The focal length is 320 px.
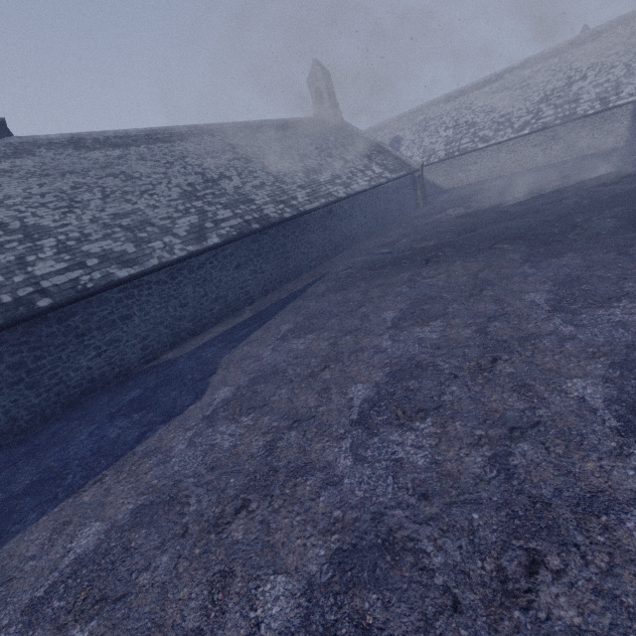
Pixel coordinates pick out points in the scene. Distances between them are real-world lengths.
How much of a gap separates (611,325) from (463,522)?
4.62 metres

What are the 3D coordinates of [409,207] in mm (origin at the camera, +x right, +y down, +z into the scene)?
(7190, -8667, 24875)

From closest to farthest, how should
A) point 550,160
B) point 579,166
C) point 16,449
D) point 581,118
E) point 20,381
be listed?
point 16,449
point 20,381
point 579,166
point 581,118
point 550,160

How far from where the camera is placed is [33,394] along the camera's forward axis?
8617 millimetres

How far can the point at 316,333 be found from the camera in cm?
895

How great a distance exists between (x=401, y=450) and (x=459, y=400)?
1288 millimetres

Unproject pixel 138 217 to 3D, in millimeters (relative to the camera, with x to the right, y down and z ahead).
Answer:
(-6861, -3858, 12164)

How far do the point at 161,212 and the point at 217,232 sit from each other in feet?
7.58

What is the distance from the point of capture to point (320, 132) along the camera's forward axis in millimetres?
23906

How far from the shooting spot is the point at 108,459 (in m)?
6.31

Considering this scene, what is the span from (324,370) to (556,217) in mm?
11680

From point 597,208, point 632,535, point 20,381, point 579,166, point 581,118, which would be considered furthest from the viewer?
point 581,118

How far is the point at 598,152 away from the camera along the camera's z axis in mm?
24609

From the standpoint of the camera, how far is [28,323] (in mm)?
8523

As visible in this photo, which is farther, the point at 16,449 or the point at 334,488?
the point at 16,449

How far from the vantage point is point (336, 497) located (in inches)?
159

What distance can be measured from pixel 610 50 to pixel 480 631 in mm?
39371

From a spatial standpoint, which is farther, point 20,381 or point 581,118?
point 581,118

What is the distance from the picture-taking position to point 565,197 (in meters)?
14.8

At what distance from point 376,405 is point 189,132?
19.3m

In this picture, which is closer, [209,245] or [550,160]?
[209,245]

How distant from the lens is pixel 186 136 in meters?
17.7

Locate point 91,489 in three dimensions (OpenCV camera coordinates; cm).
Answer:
(-400, 303, 562)
